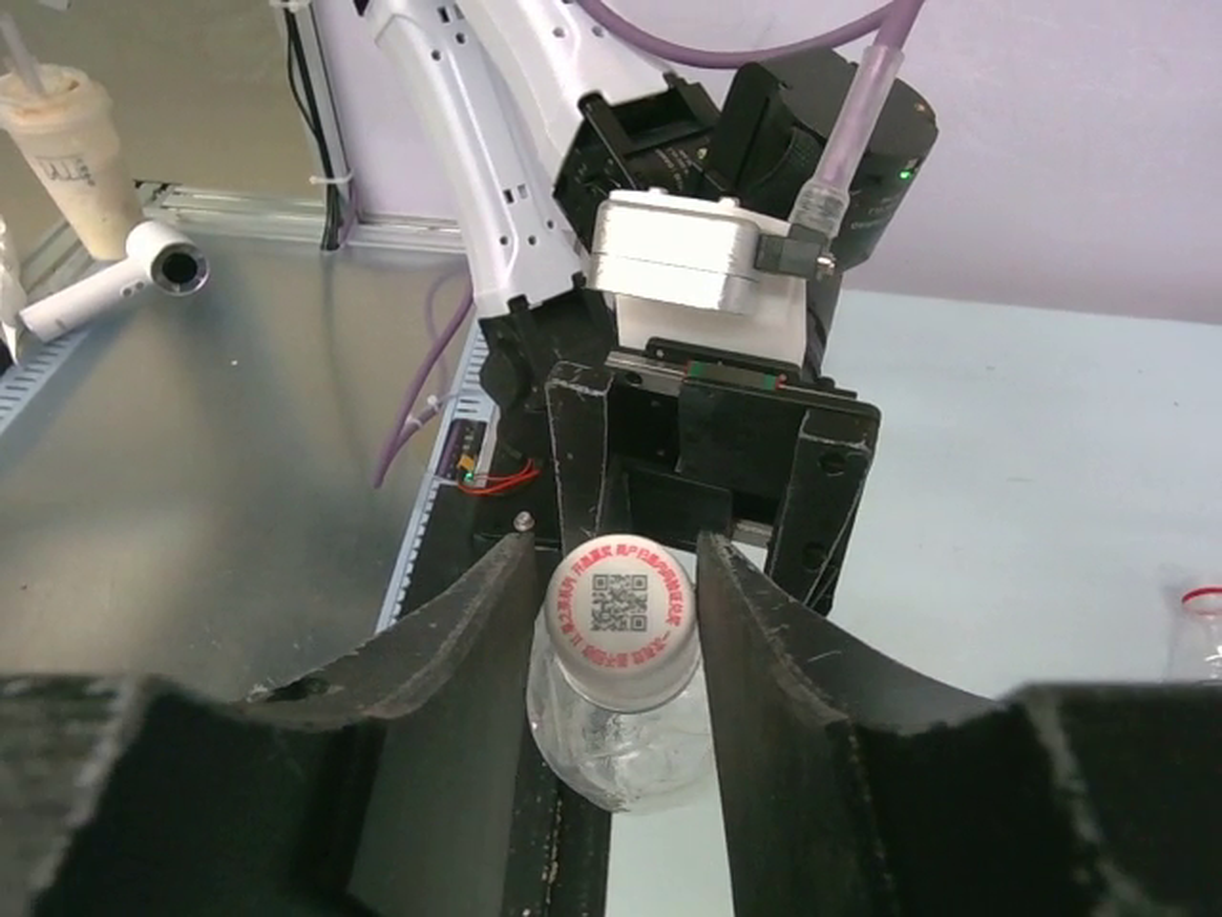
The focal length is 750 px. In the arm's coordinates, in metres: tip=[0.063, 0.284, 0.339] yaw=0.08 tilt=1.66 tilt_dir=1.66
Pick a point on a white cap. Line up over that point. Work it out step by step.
White cap: at (621, 597)
Going straight down, the gripper lands at: (613, 547)
Gap right in the image ≈ 0.001 m
Gap up in the image ≈ -0.011 m
Image right, in the arm's axes = (cos(yaw), sin(yaw)) = (cos(0.08), sin(0.08)) = (0.997, 0.080)
Image up, in the arm's axes = (-sin(yaw), cos(yaw)) = (-0.080, 0.997)
Move = gap right * image right + gap up * image up = 0.001 * (0.997, 0.080) + (-0.011) * (-0.080, 0.997) = (0.002, -0.011) m
Goal = tip + move = (0.063, 0.284) + (0.002, -0.011) = (0.065, 0.273) m
Length of the move = sqrt(0.002^2 + (-0.011)^2) = 0.011 m
Lined up already (within 0.02 m)? 0.011 < 0.02, so yes
